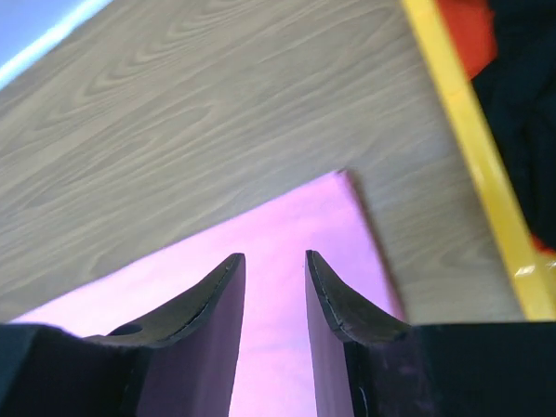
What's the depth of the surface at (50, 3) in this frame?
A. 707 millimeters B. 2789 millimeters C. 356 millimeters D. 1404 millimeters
C. 356 millimeters
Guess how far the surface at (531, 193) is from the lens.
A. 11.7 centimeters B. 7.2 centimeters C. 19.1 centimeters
C. 19.1 centimeters
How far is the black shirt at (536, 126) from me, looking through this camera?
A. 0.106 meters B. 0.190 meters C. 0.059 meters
B. 0.190 meters
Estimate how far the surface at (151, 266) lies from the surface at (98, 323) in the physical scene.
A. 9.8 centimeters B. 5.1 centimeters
A. 9.8 centimeters
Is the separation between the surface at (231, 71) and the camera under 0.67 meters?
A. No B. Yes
B. Yes
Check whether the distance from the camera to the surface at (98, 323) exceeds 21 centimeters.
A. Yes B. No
A. Yes
